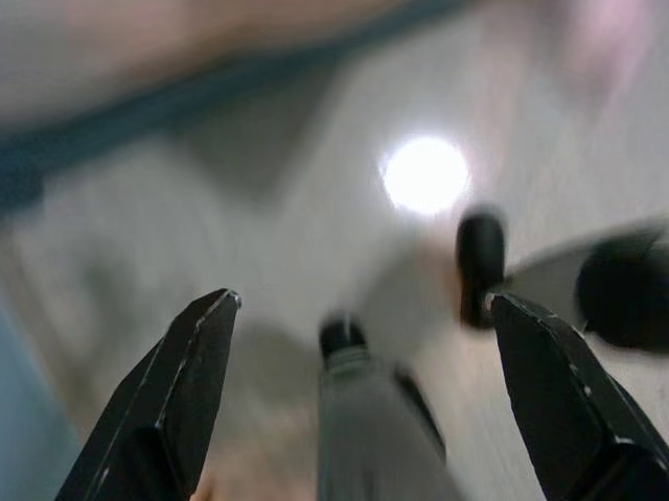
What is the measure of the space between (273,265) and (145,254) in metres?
0.192

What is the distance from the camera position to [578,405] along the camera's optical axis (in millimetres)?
74

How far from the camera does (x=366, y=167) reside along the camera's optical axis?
624 mm

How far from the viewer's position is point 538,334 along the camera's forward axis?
0.296 feet

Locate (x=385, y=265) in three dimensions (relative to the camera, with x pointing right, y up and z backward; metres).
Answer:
(0.071, -0.022, -0.624)

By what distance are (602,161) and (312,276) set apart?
45.4cm

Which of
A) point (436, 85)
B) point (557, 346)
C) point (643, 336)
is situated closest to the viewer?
point (557, 346)

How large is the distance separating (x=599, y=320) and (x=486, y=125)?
0.370 m

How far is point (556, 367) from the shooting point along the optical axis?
0.269 feet

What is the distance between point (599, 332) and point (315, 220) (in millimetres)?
392

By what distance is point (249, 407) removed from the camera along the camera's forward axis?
2.073 feet

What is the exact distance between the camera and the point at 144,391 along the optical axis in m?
0.071

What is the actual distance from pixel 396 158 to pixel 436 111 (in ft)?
0.293

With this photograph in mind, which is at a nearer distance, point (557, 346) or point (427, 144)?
point (557, 346)

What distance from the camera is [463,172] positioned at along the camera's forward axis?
615mm

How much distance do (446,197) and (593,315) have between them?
12.41 inches

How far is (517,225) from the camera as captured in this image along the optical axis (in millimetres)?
621

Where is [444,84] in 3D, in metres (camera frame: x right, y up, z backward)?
(0.157, 0.242, -0.614)

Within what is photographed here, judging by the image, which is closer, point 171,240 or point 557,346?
point 557,346

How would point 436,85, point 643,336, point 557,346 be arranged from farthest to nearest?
point 436,85, point 643,336, point 557,346

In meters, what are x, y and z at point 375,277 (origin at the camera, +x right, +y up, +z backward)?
(0.057, -0.039, -0.624)

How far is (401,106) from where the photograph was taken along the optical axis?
620mm
